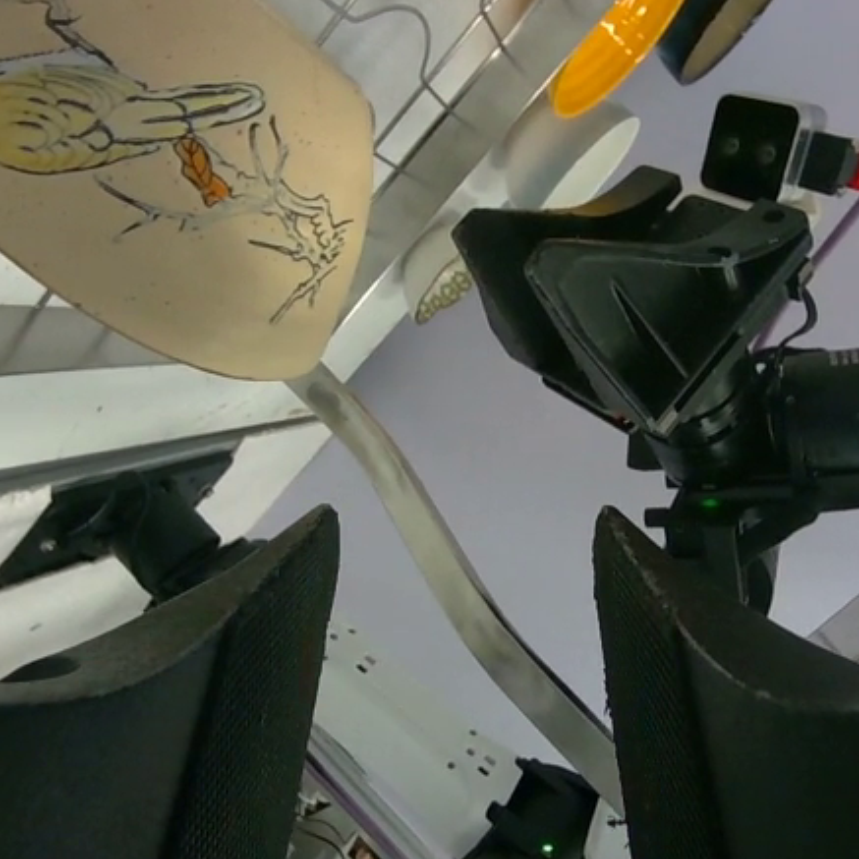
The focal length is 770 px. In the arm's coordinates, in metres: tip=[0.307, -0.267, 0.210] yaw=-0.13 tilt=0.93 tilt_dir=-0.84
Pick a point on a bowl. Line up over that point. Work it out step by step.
Bowl: at (134, 166)
Spot straight below the gripper: (207, 300)
Gap right in the picture ≈ 0.009 m, ignoring height (the point only appears left of the landing spot because of the viewpoint)
Gap up in the picture ≈ 0.016 m
Picture right, in the arm's axes = (cos(yaw), sin(yaw)) = (cos(-0.13), sin(-0.13)) = (0.992, -0.130)
Picture up, in the arm's axes = (-sin(yaw), cos(yaw)) = (0.130, 0.992)
Move = gap right × picture right + gap up × picture up = 0.009 × (0.992, -0.130) + 0.016 × (0.130, 0.992) = (0.011, 0.015) m
Target = tip + move = (0.307, -0.267) + (0.011, 0.015) = (0.318, -0.252) m
Length of the move = √(0.011² + 0.015²) = 0.019 m
Lined up to begin with (within 0.02 m)? 0.019 < 0.02, so yes
